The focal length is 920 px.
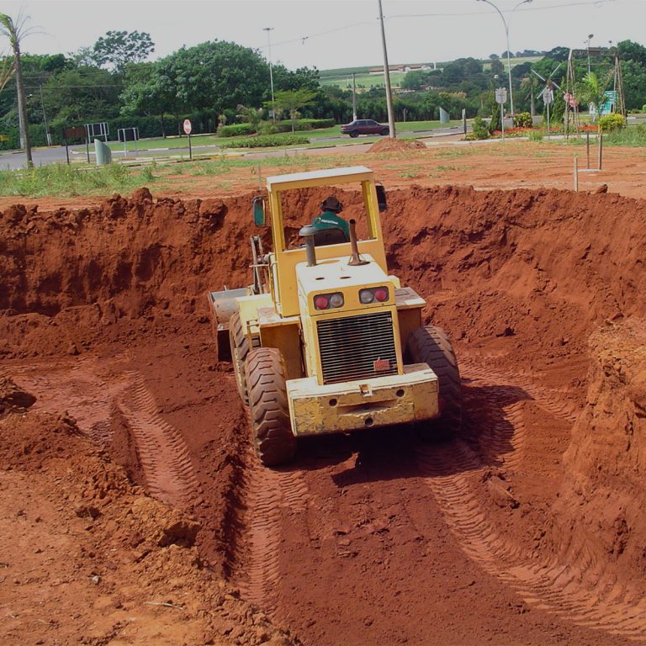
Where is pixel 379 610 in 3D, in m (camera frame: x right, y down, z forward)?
(0.41, 2.05, 6.59)

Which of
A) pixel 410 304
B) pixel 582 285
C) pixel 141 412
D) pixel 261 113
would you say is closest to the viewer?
pixel 410 304

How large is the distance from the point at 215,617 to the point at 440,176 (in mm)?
21449

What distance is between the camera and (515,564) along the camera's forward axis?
7242mm

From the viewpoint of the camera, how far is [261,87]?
258 feet

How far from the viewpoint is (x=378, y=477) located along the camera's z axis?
9055mm

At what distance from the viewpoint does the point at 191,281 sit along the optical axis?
59.5ft

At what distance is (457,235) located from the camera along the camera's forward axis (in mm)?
17172

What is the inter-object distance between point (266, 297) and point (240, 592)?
4.68 metres

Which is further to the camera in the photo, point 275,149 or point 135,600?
point 275,149

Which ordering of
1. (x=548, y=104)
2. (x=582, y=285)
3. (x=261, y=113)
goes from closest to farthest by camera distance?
(x=582, y=285) < (x=548, y=104) < (x=261, y=113)

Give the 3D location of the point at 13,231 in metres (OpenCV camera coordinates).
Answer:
(-5.99, -1.77, 17.92)

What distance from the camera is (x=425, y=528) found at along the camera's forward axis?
787 cm

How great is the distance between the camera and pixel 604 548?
691cm

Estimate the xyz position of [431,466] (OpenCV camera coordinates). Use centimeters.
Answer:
(109, 144, 931)

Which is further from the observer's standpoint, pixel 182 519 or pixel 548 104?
pixel 548 104

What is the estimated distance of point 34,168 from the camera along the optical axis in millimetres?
33812

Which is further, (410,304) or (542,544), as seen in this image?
(410,304)

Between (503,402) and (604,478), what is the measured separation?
12.4 feet

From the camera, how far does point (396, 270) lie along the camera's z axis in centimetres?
1759

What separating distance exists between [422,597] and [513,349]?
7.44m

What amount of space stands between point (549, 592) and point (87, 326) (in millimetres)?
11462

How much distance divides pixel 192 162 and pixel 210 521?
3203 centimetres
